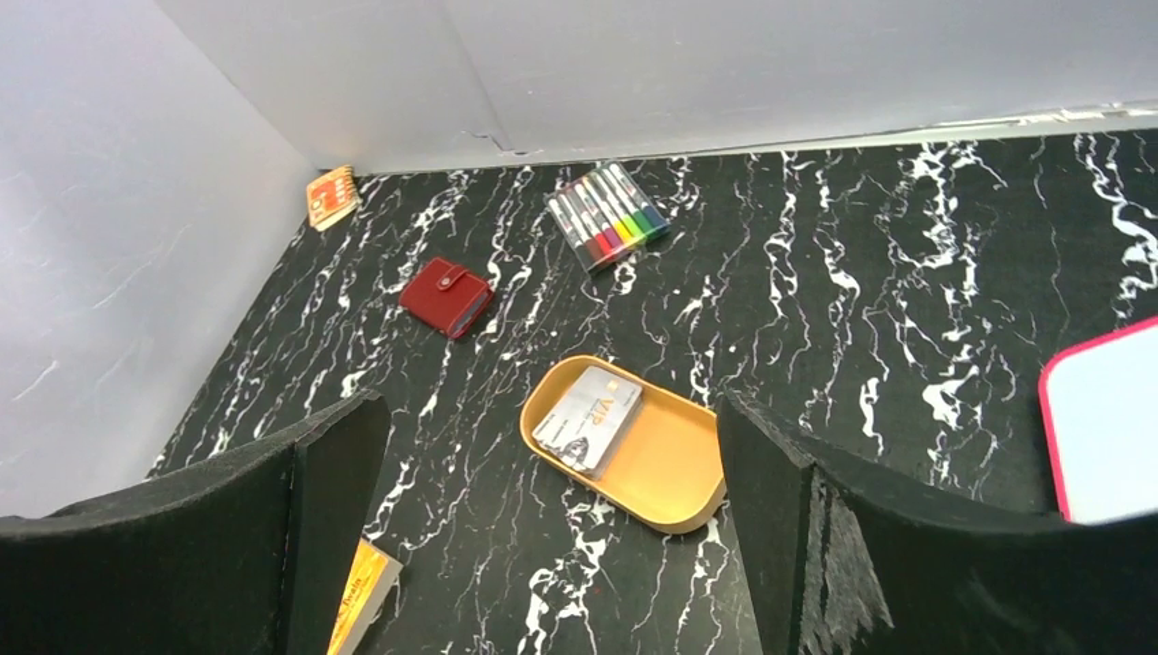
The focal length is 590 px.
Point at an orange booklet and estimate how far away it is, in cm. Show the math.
Position in the image: (331, 191)
Endpoints: (308, 210), (354, 187)
Size in pixels = √((354 - 308)² + (210 - 187)²) = 51 px
Physical size ≈ 8.2 cm
Distance = focal length × physical size / size in pixels = 590 × 8.2 / 51 = 94.9 cm
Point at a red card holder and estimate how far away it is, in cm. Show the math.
Position in the image: (448, 294)
Endpoints: (427, 324), (464, 268)
Size in pixels = √((464 - 427)² + (324 - 268)²) = 67 px
Physical size ≈ 7.9 cm
Distance = focal length × physical size / size in pixels = 590 × 7.9 / 67 = 69.6 cm
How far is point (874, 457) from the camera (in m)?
0.46
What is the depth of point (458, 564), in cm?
53.4
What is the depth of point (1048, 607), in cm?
5.1
